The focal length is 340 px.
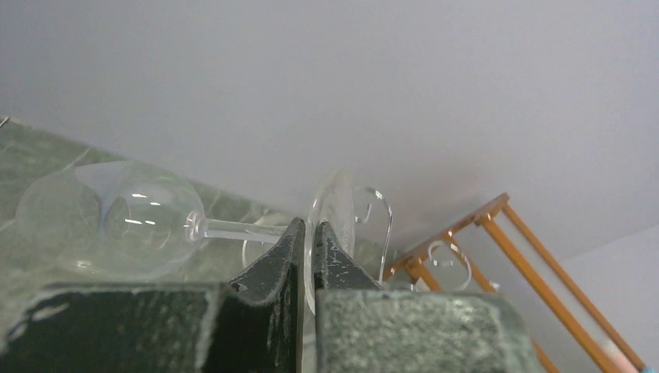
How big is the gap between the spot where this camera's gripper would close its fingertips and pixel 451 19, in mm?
379

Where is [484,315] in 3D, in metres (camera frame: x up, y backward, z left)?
(-0.012, -0.032, -0.015)

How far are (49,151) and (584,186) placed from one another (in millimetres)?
934

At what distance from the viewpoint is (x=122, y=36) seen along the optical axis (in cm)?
43.8

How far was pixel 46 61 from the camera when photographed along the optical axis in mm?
469

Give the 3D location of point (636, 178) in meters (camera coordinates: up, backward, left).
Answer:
(0.019, -0.594, -0.552)

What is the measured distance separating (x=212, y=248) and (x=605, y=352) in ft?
2.050

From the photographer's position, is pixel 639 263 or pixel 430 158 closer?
pixel 430 158

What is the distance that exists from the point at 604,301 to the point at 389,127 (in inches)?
25.03

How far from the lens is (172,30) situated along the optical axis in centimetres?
43.1

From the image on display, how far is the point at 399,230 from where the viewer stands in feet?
2.466

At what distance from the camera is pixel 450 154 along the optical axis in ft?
1.897

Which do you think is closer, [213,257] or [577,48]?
[577,48]

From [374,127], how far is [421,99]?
3.33 inches

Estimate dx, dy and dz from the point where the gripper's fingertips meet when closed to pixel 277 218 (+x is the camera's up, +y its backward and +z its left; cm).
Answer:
(-4.4, -53.6, 9.7)

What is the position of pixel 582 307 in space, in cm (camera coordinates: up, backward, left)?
(-19.0, -53.0, -40.6)

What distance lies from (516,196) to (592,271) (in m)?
0.315

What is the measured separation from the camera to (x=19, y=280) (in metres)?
0.431

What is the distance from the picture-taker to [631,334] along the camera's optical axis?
666mm

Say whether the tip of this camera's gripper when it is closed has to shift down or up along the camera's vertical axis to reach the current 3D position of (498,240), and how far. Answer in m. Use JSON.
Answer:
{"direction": "down", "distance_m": 0.062}

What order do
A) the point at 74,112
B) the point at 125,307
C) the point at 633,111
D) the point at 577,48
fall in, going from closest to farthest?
the point at 125,307
the point at 577,48
the point at 633,111
the point at 74,112

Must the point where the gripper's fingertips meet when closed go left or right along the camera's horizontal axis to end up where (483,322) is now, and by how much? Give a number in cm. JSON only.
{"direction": "right", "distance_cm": 2.1}

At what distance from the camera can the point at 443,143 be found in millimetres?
559

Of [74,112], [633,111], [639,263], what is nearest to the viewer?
[633,111]

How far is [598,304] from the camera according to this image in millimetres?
731

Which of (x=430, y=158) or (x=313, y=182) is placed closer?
(x=430, y=158)

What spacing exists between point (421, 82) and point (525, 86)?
0.487ft
